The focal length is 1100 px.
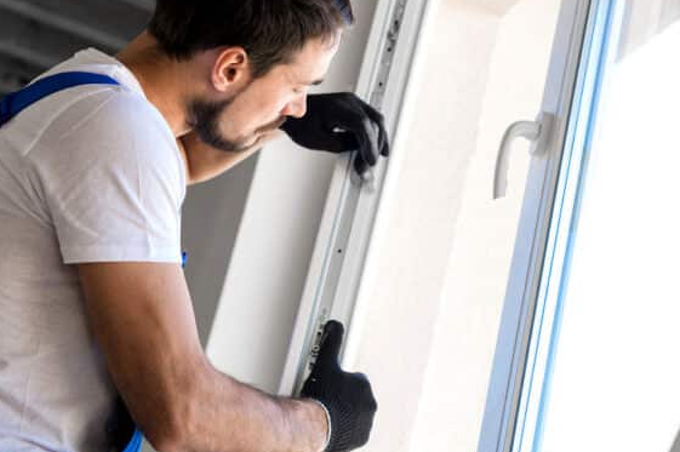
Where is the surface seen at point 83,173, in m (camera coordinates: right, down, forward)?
(-0.34, -0.07, 1.43)

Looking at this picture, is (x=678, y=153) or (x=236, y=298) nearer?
(x=678, y=153)

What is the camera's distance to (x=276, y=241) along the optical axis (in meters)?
2.77

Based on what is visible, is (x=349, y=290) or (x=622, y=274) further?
(x=349, y=290)

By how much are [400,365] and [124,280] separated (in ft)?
3.81

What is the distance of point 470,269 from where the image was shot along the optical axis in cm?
301

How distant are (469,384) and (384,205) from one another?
1.06 meters

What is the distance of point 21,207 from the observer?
1.49 m

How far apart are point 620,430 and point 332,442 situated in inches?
23.6

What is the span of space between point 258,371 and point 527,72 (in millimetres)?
1164

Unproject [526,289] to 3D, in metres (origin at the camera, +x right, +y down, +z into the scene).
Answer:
(0.27, 0.09, 1.62)

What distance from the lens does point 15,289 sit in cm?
149

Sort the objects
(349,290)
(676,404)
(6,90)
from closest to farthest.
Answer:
1. (676,404)
2. (349,290)
3. (6,90)

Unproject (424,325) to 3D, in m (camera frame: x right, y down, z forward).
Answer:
(0.19, 0.23, 2.54)

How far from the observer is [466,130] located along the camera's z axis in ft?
8.95

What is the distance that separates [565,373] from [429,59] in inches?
54.2

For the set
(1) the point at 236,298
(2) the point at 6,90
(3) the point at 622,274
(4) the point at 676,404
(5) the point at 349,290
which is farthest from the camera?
(2) the point at 6,90

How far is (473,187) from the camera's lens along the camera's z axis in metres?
3.09

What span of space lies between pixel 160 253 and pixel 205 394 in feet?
0.67

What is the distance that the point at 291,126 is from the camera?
2148mm

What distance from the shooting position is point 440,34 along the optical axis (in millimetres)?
2772

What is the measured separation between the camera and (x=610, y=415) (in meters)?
1.37

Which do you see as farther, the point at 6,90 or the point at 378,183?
the point at 6,90
